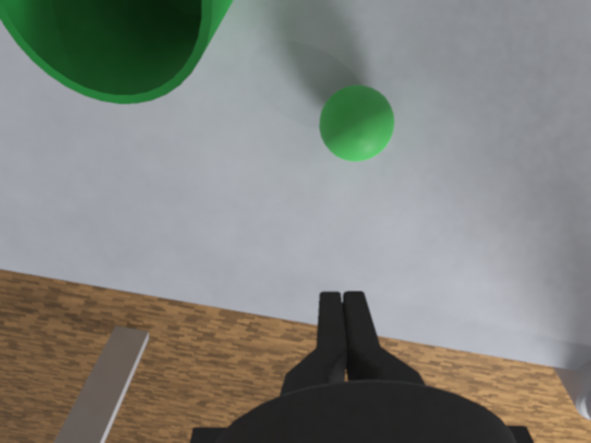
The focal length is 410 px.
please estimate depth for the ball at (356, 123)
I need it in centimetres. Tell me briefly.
The ball at (356, 123) sits 21.2 centimetres from the camera.
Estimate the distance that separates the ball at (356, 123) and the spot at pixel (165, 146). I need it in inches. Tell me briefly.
distance from the ball at (356, 123) to the spot at pixel (165, 146) is roughly 5.2 inches
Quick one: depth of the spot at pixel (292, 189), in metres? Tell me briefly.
The spot at pixel (292, 189) is at a depth of 0.284 metres.
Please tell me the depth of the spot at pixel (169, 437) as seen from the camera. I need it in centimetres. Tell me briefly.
The spot at pixel (169, 437) is at a depth of 207.0 centimetres.
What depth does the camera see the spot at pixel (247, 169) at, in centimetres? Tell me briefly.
The range from the camera to the spot at pixel (247, 169) is 27.6 centimetres.
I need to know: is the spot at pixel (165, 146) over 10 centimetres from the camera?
yes
